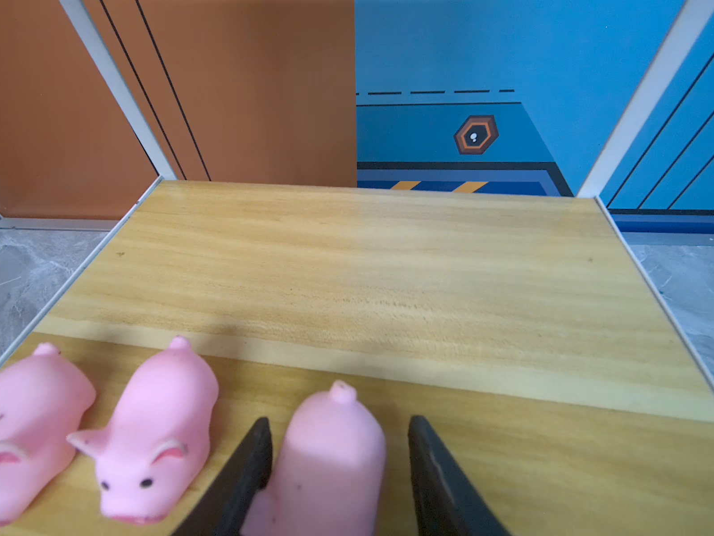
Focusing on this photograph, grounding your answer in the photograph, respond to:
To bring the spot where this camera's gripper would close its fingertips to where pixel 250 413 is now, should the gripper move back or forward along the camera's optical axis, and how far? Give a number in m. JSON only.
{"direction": "forward", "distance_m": 0.019}

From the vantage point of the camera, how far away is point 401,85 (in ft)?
1.010

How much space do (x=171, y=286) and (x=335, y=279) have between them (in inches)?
3.37

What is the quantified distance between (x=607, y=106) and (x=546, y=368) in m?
0.327

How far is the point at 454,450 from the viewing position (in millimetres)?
108

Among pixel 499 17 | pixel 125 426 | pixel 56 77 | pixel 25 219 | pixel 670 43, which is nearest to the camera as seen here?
pixel 125 426

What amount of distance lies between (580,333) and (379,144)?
11.16 inches

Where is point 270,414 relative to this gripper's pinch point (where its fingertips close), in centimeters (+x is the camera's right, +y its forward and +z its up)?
(-2.7, 1.9, -0.4)

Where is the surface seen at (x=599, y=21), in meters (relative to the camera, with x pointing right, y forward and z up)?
(0.209, 0.268, 0.200)

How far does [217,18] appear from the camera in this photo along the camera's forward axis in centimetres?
26.9

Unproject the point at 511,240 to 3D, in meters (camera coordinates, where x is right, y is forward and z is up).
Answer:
(0.083, 0.168, 0.014)

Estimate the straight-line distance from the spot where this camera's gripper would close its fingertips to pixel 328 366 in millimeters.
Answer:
32

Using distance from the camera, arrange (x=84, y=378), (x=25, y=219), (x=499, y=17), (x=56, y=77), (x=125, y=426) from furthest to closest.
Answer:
(x=25, y=219) > (x=56, y=77) > (x=499, y=17) > (x=84, y=378) > (x=125, y=426)

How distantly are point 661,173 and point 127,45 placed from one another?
23.80 inches

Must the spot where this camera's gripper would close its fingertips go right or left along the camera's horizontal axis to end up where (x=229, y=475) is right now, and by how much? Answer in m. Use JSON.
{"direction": "left", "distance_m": 0.023}

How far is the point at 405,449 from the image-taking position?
4.24 inches

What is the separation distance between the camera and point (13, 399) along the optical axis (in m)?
0.092

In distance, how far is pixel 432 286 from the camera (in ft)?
0.492

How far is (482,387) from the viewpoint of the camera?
0.395 ft

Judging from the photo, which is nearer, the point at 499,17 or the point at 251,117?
the point at 499,17

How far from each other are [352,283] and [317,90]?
0.248 metres

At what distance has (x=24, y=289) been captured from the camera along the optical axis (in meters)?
0.355

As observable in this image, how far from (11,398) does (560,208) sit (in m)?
0.259

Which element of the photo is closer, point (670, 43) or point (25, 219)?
point (670, 43)

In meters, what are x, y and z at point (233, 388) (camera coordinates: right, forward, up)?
(-0.050, 0.120, -0.045)

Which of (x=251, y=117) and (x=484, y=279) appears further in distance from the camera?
(x=251, y=117)

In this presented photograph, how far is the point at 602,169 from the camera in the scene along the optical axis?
0.583ft
